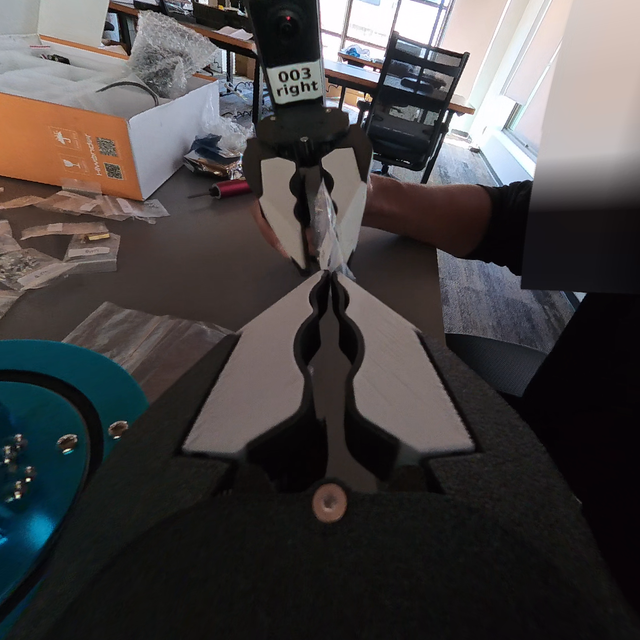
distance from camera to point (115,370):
13.3cm
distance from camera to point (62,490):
10.3cm
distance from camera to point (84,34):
50.2cm
